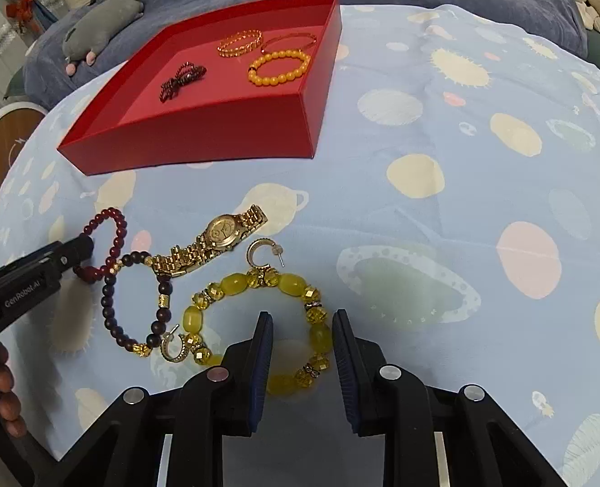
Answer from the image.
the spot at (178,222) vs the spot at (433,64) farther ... the spot at (433,64)
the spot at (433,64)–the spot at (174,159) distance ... 9.3 inches
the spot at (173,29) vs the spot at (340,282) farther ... the spot at (173,29)
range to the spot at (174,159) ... 7.3 inches
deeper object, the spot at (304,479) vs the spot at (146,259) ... the spot at (146,259)
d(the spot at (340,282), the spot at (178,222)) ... 4.3 inches
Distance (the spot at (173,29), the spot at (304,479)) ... 18.8 inches
